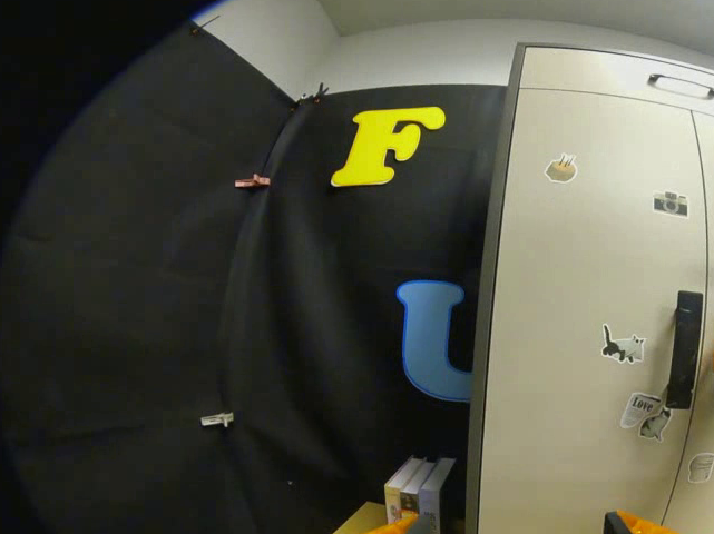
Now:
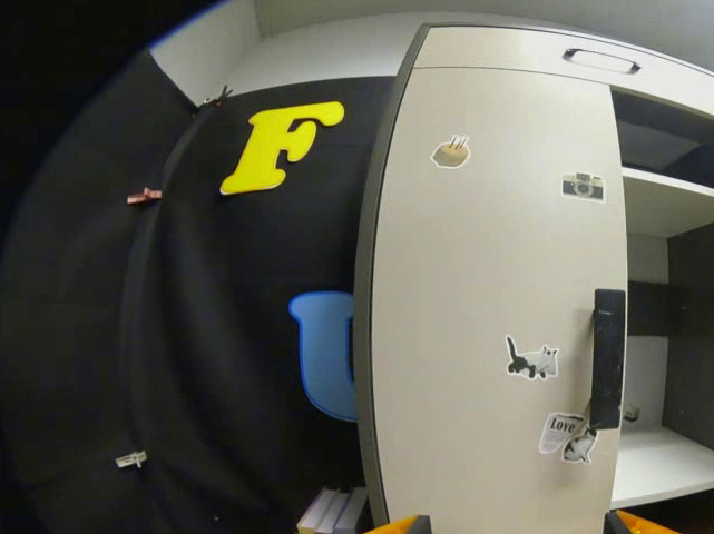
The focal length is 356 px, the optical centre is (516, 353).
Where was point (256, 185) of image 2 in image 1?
[366, 180]
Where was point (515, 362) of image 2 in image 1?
[608, 346]
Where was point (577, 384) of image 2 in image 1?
[658, 370]
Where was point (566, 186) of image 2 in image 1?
[657, 203]
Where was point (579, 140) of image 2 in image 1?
[667, 162]
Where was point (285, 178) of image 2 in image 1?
[394, 175]
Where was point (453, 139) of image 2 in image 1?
[562, 157]
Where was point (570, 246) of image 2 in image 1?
[659, 254]
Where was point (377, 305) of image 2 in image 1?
[498, 292]
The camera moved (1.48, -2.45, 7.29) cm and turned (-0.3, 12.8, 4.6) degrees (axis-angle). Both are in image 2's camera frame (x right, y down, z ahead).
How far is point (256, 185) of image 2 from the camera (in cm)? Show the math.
Same point in image 1: (366, 180)
Lens distortion: too large to triangulate
Estimated depth ~ 58.5 cm
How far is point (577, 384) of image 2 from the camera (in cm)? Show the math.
Same point in image 1: (658, 370)
Lens distortion: too large to triangulate
Estimated depth ~ 35.1 cm
